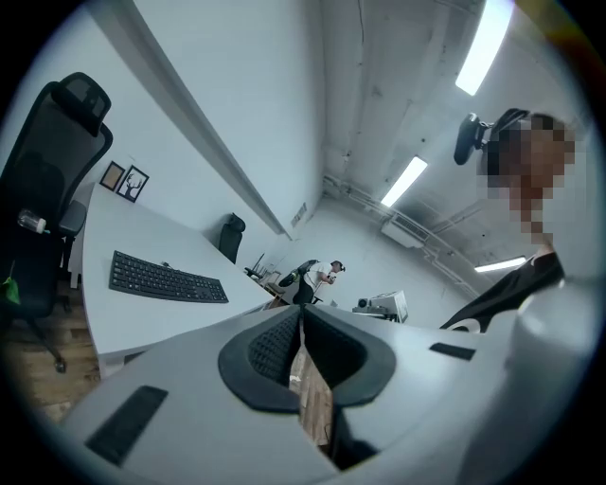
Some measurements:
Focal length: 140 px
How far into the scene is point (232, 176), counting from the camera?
Along the camera's viewing axis, point (232, 176) is 128 cm out.
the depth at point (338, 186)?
Point (338, 186) lies at roughly 319 cm from the camera.
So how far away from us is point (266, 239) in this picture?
The camera sees point (266, 239) at a depth of 257 cm.
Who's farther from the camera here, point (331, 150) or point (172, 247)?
Out of point (331, 150) and point (172, 247), the one further from the camera is point (331, 150).
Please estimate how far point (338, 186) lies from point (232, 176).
The estimated distance from point (232, 176) to point (338, 186) is 255 cm.
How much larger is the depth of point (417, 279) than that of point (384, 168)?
With point (384, 168) set to zero depth, point (417, 279) sits at 89 cm.
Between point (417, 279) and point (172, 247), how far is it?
The direct distance between point (172, 247) and point (417, 279) works out to 448 cm.
